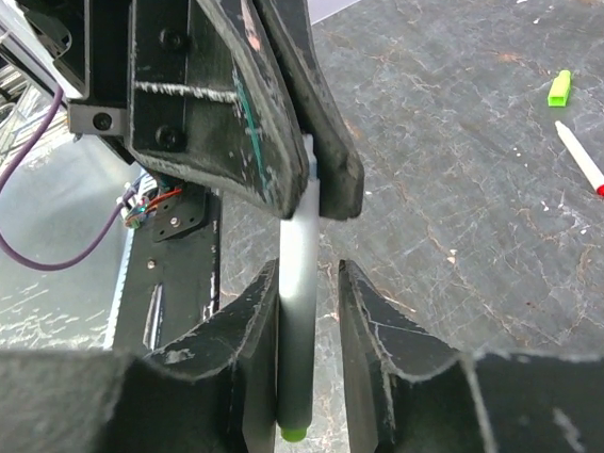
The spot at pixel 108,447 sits 1.2 in from the camera.
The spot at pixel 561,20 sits 17.4 in from the camera.
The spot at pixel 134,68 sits 5.5 in from the camera.
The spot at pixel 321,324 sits 14.4 in from the camera.
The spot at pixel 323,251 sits 16.1 in from the camera.
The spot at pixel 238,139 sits 4.7 in from the camera.
